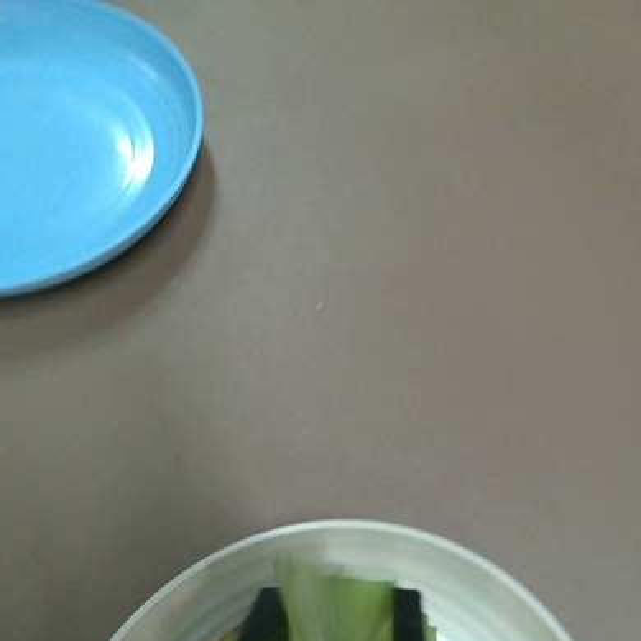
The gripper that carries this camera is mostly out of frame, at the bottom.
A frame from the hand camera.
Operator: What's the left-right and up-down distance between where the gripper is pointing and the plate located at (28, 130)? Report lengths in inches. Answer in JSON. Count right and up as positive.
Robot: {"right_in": -7.1, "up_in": 7.2}
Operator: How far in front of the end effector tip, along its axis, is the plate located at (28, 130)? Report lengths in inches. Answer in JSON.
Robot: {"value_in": 7.9}
